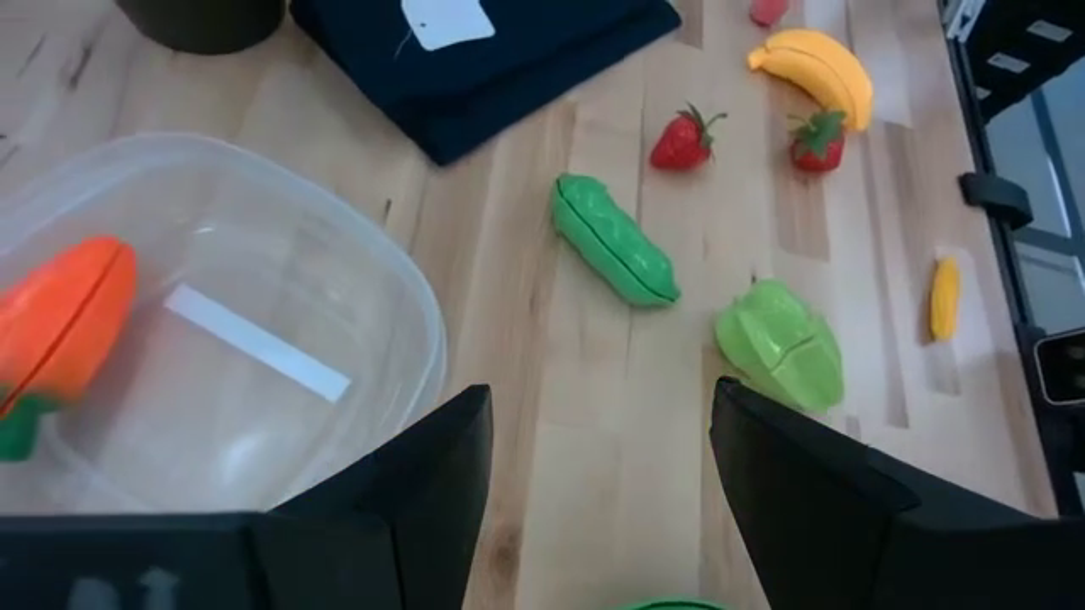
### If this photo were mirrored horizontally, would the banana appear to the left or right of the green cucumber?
Left

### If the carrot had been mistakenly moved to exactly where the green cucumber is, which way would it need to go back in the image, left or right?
Left

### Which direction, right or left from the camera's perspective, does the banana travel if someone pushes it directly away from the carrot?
Right

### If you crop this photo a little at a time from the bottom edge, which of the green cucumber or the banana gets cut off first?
The green cucumber

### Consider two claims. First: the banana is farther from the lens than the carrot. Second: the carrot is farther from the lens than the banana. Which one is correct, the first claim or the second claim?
The first claim

